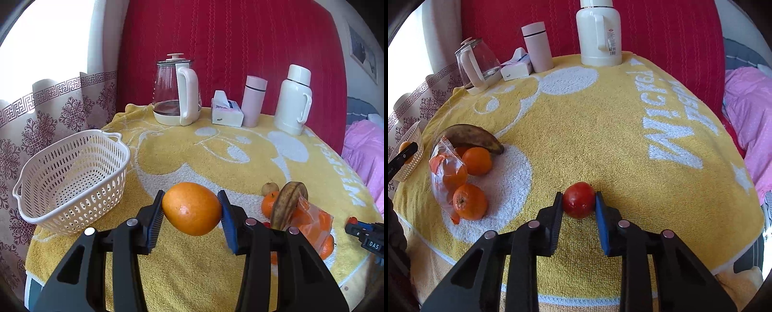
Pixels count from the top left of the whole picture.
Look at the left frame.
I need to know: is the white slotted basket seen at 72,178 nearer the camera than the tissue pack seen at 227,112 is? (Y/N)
Y.

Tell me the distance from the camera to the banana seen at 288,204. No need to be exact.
About 12cm.

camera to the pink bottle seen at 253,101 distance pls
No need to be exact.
About 39cm.

